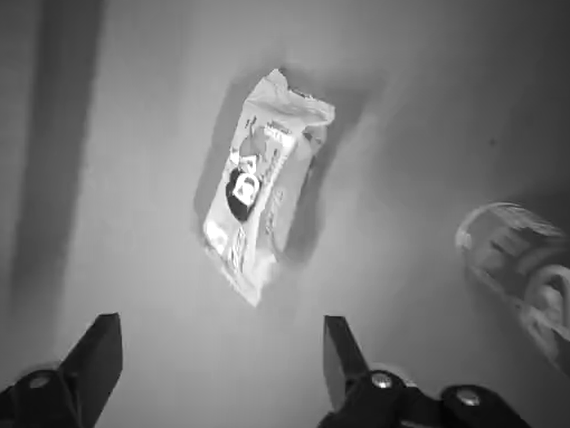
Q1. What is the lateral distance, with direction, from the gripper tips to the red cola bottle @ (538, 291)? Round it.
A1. Seen from the wrist camera, the red cola bottle @ (538, 291) is offset from the fingertips by 14cm to the right.

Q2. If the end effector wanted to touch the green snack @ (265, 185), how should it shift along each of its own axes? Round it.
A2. The hand-frame displacement from the fingertips to the green snack @ (265, 185) is 2cm to the right, 4cm up and 8cm forward.

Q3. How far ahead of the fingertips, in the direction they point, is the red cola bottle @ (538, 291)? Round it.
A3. Moving straight along its axis, the tool tip reaches the level of the red cola bottle @ (538, 291) after 5cm.

